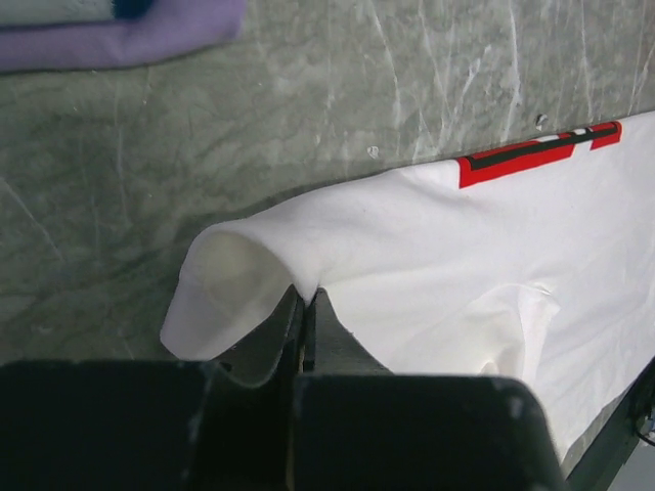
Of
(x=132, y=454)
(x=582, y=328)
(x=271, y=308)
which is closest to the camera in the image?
(x=132, y=454)

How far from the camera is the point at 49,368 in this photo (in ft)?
0.111

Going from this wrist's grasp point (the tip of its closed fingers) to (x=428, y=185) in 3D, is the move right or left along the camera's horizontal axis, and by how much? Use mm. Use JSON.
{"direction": "right", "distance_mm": 64}

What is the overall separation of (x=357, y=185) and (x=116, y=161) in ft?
0.348

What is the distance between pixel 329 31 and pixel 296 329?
145mm

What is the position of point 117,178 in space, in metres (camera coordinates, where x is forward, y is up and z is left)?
(0.139, 0.024, 0.073)

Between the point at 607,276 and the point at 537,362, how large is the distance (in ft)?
0.536

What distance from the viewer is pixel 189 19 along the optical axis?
0.130m

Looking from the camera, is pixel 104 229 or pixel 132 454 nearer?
pixel 132 454

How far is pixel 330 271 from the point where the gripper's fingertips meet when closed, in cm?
3.4

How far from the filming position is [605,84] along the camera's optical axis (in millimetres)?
371

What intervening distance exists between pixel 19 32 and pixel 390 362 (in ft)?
0.712

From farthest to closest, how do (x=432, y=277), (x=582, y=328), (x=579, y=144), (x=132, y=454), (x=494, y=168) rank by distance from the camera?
(x=582, y=328), (x=579, y=144), (x=494, y=168), (x=432, y=277), (x=132, y=454)

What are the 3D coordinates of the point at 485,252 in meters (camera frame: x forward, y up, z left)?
(0.272, -0.003, -0.109)

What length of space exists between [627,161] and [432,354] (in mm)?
330

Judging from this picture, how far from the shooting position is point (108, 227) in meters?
0.140

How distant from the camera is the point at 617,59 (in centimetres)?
37.9

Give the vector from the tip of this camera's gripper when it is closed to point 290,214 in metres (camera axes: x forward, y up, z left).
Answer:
(0.021, 0.032, 0.009)

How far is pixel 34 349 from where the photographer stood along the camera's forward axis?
0.132m

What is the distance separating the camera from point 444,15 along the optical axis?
226mm

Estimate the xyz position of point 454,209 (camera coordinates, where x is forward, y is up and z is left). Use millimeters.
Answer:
(244, 24, -79)

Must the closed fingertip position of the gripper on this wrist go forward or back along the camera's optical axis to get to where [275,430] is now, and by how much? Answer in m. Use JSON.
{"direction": "back", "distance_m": 0.094}

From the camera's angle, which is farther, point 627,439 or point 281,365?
point 627,439

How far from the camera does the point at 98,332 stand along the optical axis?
0.143m

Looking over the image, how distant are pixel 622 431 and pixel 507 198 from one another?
51.4cm

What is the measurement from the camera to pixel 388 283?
0.217 m

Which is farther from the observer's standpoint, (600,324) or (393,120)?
(600,324)
